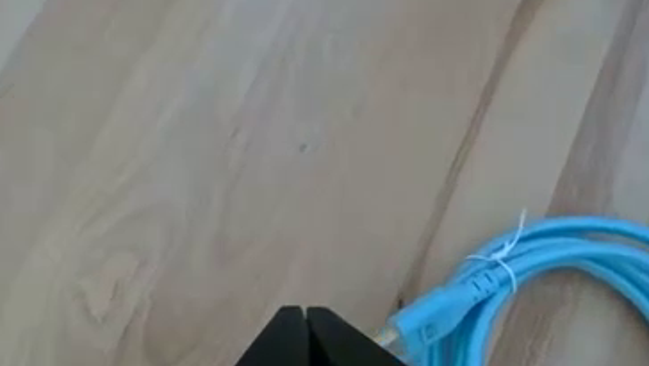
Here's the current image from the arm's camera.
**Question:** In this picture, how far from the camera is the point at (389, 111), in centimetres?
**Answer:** 26.1

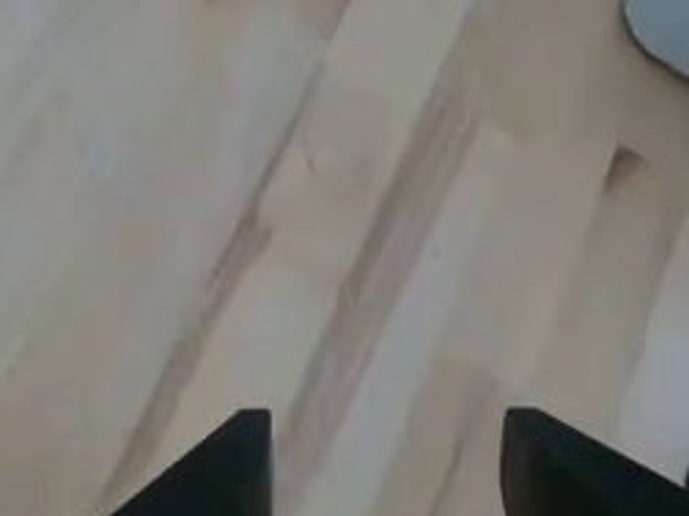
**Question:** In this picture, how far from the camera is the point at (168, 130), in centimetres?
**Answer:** 32.5

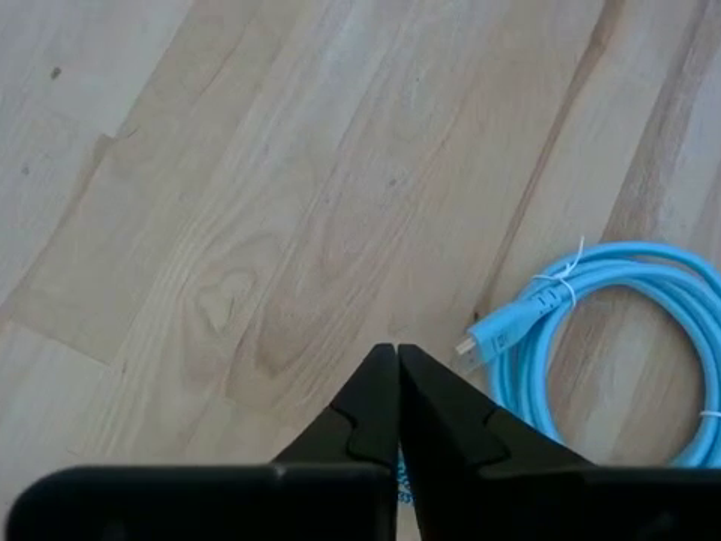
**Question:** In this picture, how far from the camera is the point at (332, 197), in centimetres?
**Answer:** 23.3

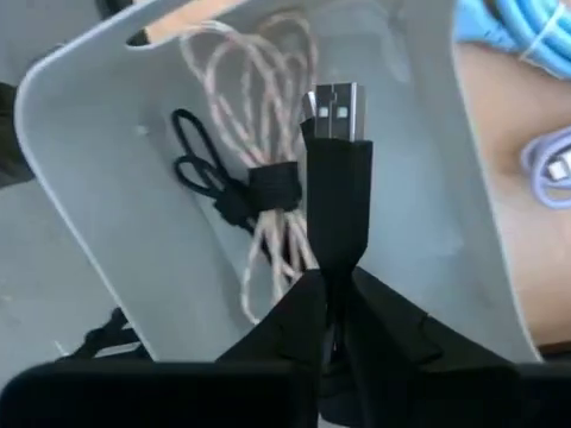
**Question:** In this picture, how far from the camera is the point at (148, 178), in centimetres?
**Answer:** 16.9

